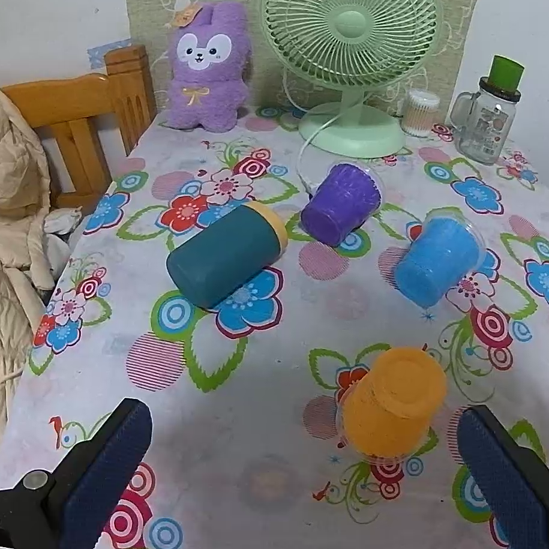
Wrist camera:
If this photo were rotated 90 degrees clockwise, would the green desk fan at (x=350, y=52) end up above or below the purple plush toy at (x=207, y=66)? Return JSON.

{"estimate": "below"}

Measuring each object's horizontal distance from the right edge of the image, which is farther, the blue cup at (x=439, y=264) or the wooden chair at (x=77, y=130)? Return JSON.

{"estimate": "the wooden chair"}

Compared with the purple plush toy at (x=207, y=66), which side edge of the frame is the green lid at (x=505, y=72) farther from, left or right? Return JSON.

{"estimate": "left"}

Would shifting the wooden chair at (x=77, y=130) a little to the left in the picture bring it closer to the purple cup at (x=342, y=211) there? Return JSON.

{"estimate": "no"}

